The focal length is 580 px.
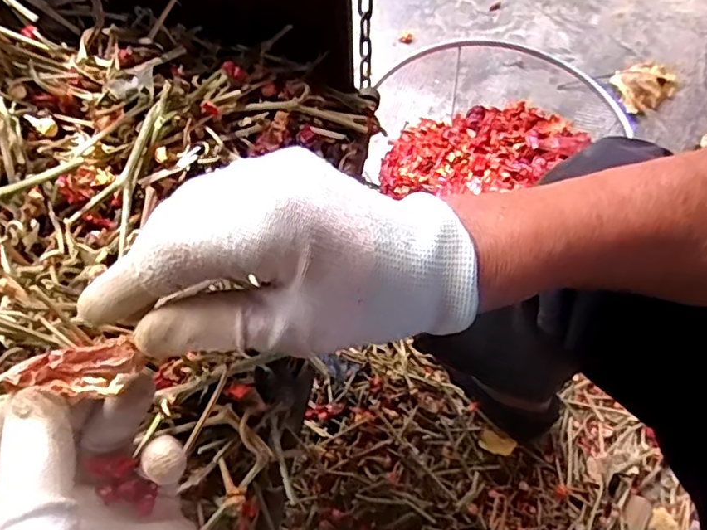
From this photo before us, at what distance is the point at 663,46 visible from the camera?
41.39 inches

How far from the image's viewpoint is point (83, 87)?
40.2 centimetres

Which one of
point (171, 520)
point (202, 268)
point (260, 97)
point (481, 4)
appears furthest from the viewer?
point (481, 4)

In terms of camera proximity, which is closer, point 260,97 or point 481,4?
point 260,97

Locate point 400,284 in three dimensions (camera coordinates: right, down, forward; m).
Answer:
(0.018, 0.008, 0.225)

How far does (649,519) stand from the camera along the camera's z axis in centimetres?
74.6

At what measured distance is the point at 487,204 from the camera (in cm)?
26.7

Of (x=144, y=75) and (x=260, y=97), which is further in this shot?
(x=260, y=97)

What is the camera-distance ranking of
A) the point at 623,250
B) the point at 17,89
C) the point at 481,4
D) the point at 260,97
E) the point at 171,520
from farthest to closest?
the point at 481,4 > the point at 260,97 > the point at 17,89 > the point at 623,250 > the point at 171,520

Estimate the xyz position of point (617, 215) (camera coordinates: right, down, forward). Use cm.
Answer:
(12.0, -2.2, 26.9)

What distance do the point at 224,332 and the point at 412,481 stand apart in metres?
0.510

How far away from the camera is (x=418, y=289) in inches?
9.03

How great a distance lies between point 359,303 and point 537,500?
61.8cm

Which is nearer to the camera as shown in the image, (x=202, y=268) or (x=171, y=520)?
(x=202, y=268)

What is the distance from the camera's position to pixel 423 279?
9.03 inches

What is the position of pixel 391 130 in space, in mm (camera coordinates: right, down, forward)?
(62, -222, 968)

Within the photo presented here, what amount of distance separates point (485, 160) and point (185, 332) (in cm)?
72.9

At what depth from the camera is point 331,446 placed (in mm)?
662

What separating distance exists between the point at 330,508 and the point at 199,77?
459 millimetres

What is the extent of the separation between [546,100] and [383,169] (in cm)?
34.4

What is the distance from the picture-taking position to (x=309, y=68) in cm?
44.2

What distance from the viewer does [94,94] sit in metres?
0.401

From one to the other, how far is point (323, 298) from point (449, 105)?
0.838m
